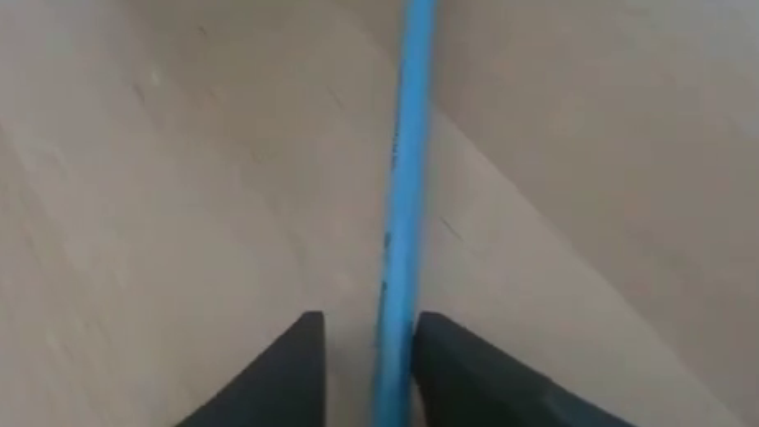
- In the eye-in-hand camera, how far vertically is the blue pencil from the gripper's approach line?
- down 0.2 in
